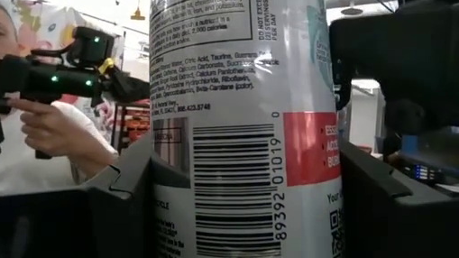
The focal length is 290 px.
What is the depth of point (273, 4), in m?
0.075
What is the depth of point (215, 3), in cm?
7.5
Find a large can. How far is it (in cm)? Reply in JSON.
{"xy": [249, 203], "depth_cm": 6.8}
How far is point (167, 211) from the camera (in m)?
0.074
